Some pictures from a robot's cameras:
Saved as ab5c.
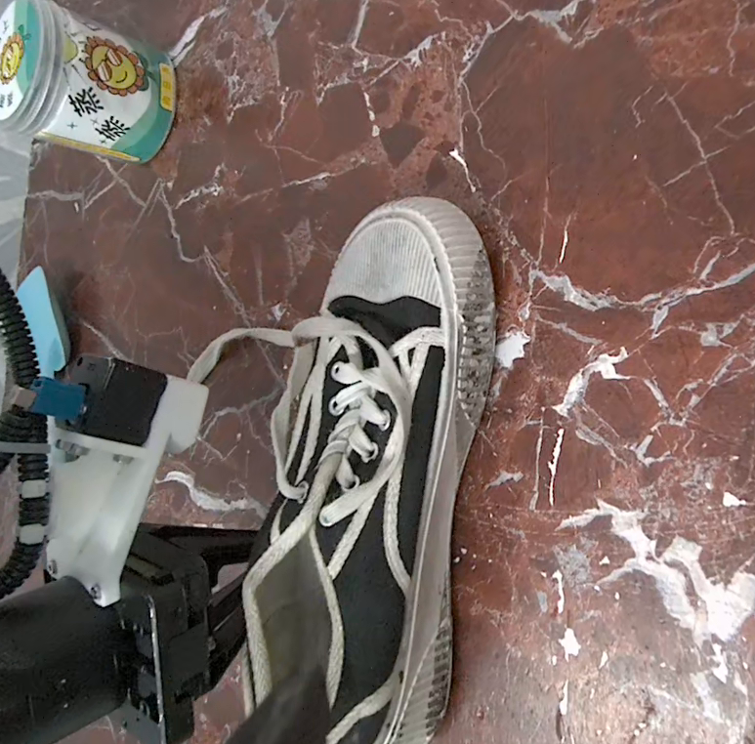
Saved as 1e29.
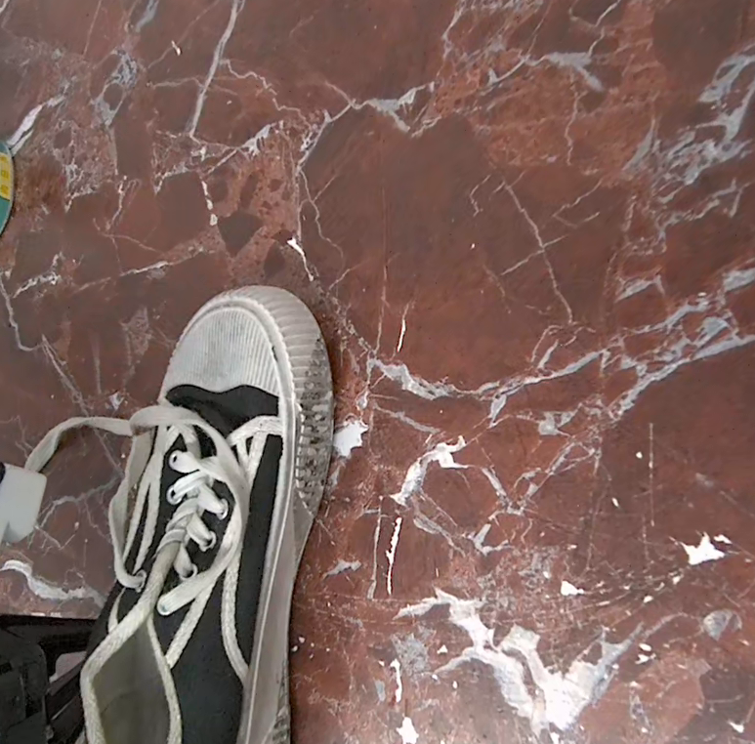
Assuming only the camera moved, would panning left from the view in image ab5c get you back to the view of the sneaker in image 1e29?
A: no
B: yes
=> A: no
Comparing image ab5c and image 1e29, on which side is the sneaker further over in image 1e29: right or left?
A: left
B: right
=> A: left
